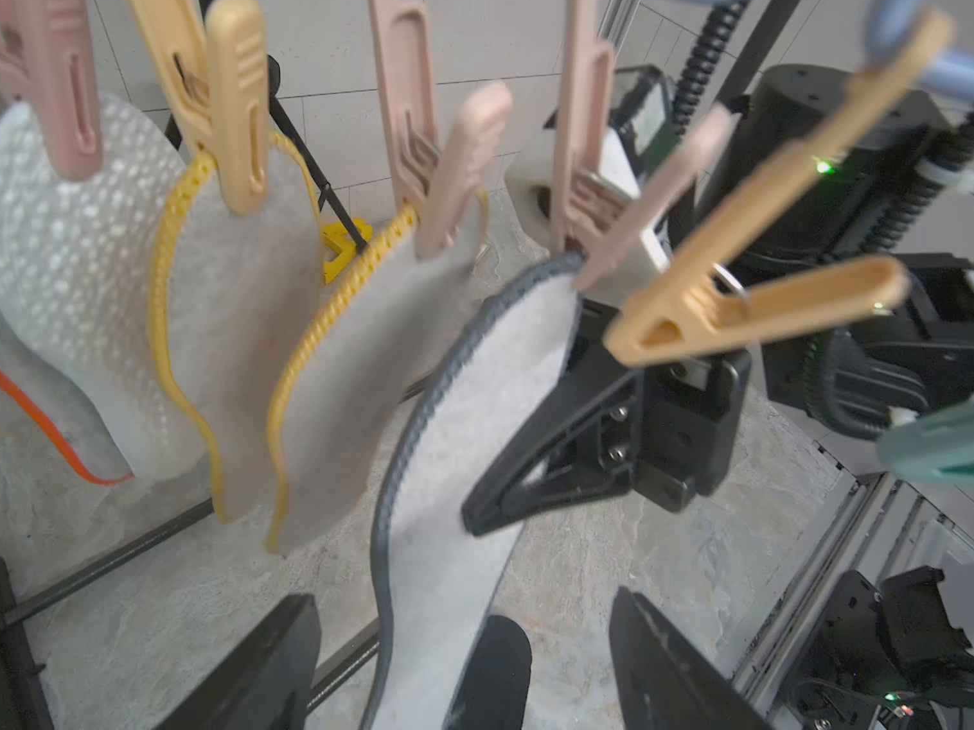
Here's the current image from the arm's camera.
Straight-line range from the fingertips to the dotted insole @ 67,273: 14.9 centimeters.
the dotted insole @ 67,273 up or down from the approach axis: Up.
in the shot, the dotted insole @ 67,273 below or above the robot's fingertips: Above.
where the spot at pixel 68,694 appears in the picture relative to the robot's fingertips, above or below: Below.
